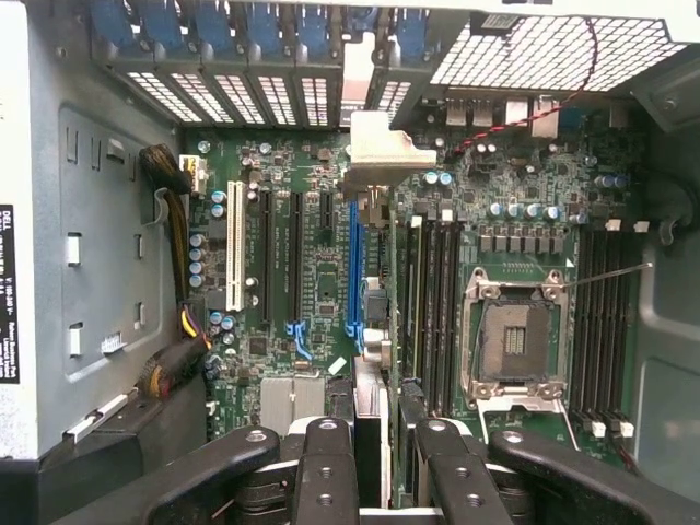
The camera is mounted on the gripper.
the point at (127, 443) range from camera	0.18 meters.
dist the point at (547, 371) to the point at (210, 286)	0.25 meters.
the point at (541, 158) camera depth	0.30 meters.
Distance (the point at (127, 443), the point at (171, 208))	0.14 meters.
